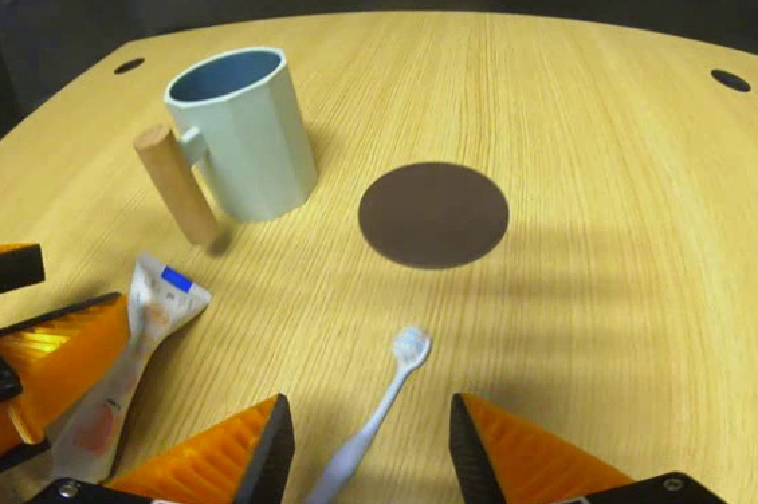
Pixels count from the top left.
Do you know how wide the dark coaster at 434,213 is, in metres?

About 0.08 metres.

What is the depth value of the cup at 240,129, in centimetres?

Close to 20 centimetres.

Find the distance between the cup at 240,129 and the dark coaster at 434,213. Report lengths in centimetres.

11 centimetres

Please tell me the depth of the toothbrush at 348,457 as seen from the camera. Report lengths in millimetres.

About 144 millimetres from the camera.

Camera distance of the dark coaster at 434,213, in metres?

0.24 metres from the camera.

